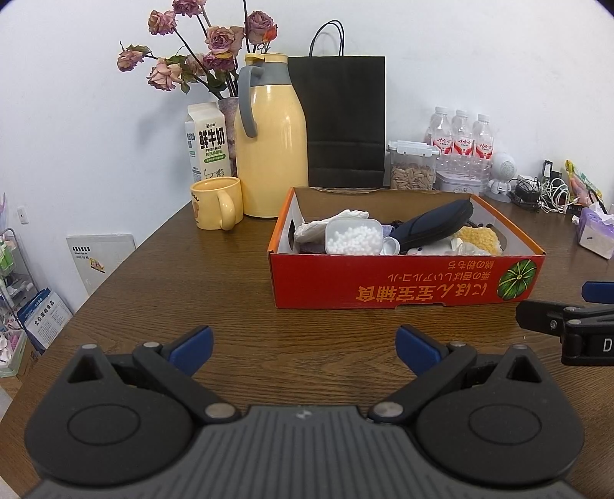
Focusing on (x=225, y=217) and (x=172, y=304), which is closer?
(x=172, y=304)

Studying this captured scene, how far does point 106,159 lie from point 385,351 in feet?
3.25

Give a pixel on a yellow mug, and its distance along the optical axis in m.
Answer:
(215,204), 0.473 m

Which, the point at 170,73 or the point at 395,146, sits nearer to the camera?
the point at 170,73

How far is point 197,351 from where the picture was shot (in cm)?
11.9

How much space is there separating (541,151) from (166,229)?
3.416 feet

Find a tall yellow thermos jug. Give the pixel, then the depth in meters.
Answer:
[271,146], 0.474 meters

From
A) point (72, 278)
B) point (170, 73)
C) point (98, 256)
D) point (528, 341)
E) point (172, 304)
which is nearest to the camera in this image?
point (528, 341)

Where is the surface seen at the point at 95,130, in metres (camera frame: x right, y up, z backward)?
(-0.708, 0.426, -0.703)

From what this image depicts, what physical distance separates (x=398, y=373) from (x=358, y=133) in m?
0.51

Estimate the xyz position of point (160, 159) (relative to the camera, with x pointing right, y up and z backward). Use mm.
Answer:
(-437, 293, -753)

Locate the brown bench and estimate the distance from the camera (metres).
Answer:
(238, 299), 0.327 metres

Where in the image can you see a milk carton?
(207, 144)

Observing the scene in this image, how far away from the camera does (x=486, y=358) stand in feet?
0.27

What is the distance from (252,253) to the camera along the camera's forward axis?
42.5 centimetres

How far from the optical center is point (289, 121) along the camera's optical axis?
1.535 ft

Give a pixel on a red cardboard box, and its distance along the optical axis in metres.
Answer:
(388,286), 0.284 metres

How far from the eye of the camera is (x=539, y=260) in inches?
10.05

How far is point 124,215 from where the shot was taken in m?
0.85

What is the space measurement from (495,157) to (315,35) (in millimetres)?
567

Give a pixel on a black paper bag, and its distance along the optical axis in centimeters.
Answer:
(345, 119), 56.8 centimeters

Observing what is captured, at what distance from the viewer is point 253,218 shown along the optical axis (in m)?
0.54

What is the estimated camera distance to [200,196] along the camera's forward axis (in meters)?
0.47
